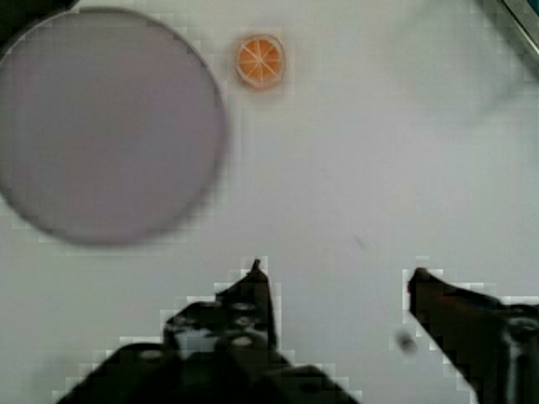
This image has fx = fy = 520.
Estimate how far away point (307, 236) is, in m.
0.545
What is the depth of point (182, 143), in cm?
53.3
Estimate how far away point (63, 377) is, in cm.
53.4
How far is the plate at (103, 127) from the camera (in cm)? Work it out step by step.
True size ≈ 24.3 cm
Opposite edges: (16, 42), (189, 214)
Size in the image = √((189 - 16)² + (214 - 42)²) = 244 px
Depth = focal length × true size / size in the image = 520 × 24.3 / 244 = 51.8 cm
